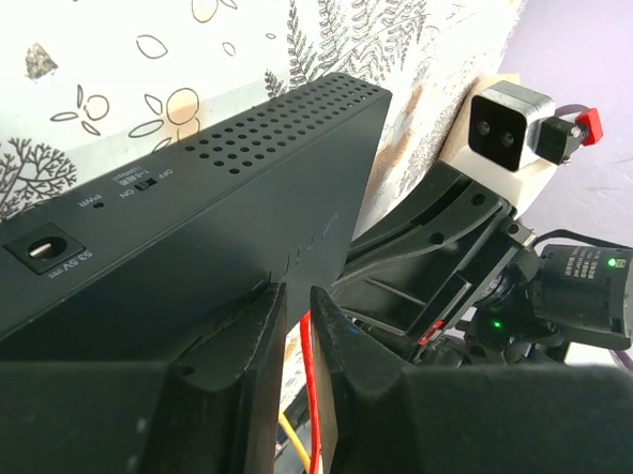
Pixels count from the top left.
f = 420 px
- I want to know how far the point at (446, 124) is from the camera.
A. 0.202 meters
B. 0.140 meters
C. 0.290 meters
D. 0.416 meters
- D
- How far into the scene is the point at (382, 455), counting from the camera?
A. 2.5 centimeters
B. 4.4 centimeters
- B
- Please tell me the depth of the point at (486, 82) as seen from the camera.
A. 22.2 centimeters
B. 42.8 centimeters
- B
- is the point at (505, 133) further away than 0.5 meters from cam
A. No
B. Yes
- A
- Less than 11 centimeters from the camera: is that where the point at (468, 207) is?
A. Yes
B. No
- B
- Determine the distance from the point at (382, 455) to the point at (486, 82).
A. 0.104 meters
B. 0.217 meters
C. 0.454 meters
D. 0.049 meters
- C
